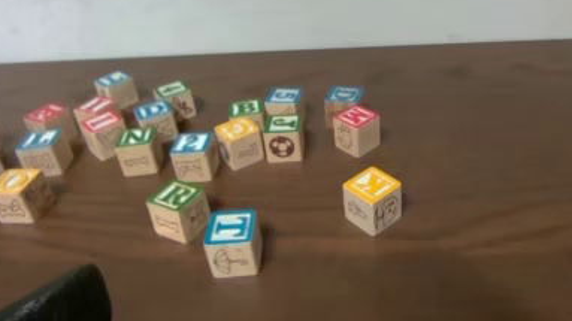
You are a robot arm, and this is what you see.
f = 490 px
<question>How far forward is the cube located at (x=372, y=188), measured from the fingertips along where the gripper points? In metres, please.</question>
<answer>Around 0.21 m forward.</answer>
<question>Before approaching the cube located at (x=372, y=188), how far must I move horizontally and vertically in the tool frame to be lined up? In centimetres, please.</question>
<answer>You'd move 2 cm right and 11 cm down.</answer>
